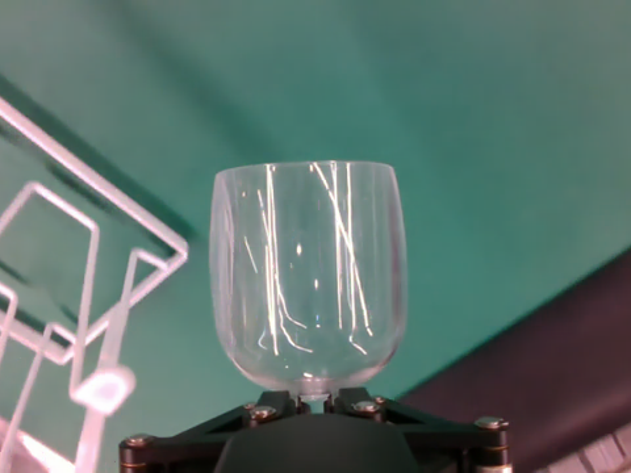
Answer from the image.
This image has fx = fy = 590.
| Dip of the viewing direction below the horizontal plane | 58° |
